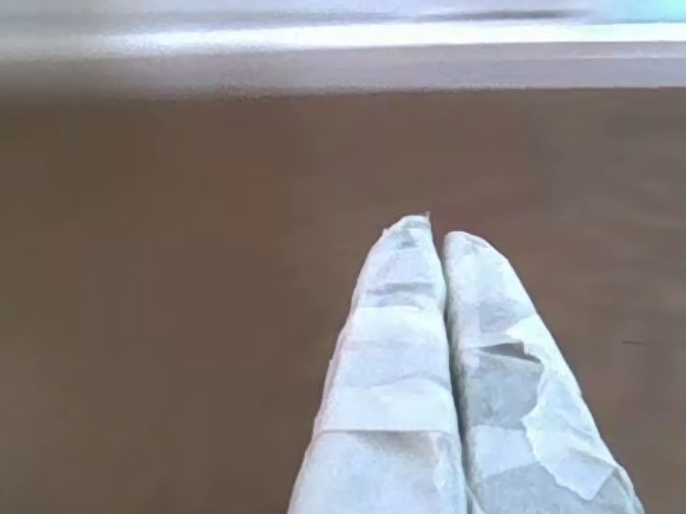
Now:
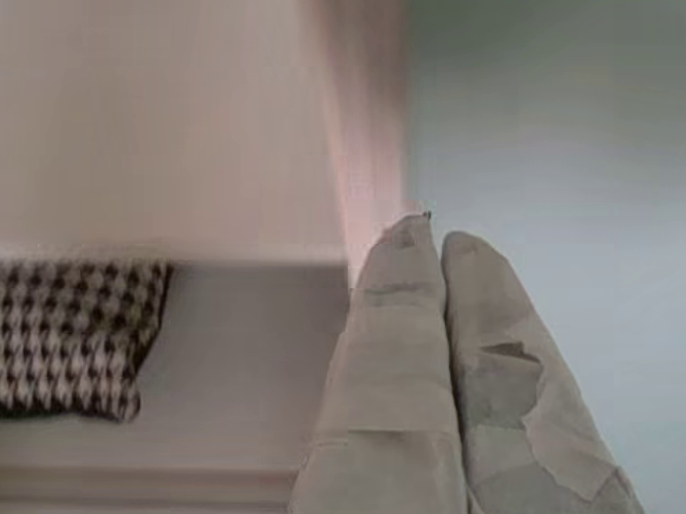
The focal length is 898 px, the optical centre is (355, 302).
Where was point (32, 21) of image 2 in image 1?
out of view
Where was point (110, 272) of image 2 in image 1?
out of view
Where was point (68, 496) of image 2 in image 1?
out of view
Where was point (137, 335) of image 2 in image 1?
out of view
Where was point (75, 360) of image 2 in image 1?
out of view
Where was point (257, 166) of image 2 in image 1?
out of view
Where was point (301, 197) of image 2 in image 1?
out of view
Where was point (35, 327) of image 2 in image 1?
out of view
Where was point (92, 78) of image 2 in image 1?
out of view
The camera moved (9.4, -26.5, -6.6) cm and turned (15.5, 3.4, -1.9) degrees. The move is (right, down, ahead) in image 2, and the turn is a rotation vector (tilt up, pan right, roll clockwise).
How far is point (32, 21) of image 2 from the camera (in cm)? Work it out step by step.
Same point in image 1: out of view, so can't triangulate
Depth ~ 48.3 cm
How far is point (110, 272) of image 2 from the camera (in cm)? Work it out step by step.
Same point in image 1: out of view, so can't triangulate
Depth ~ 79.2 cm
